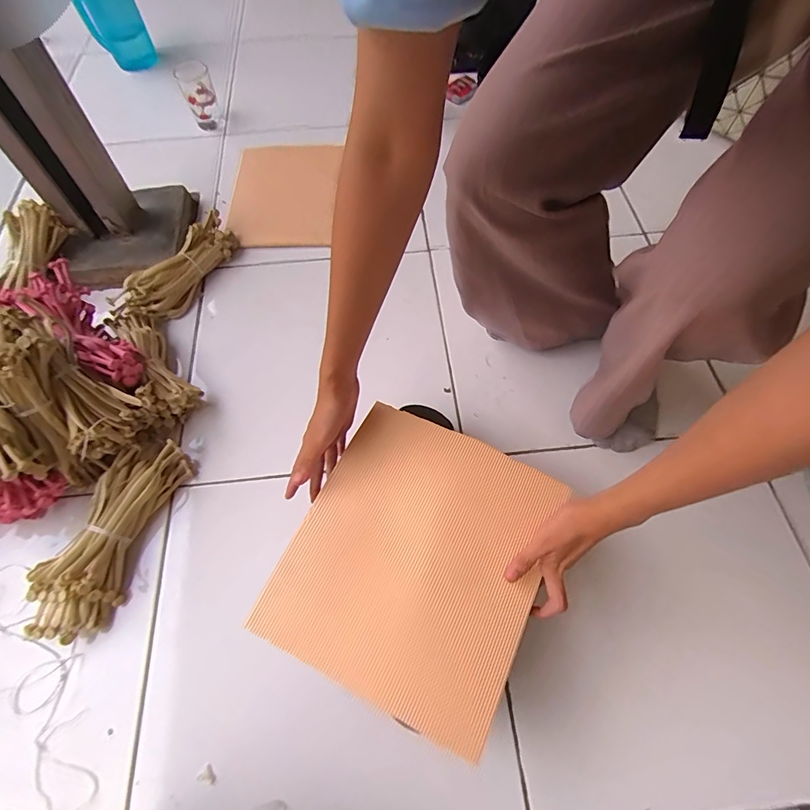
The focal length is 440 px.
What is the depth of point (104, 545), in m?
0.51
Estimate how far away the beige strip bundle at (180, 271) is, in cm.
73.9
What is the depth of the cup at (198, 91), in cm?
93.3
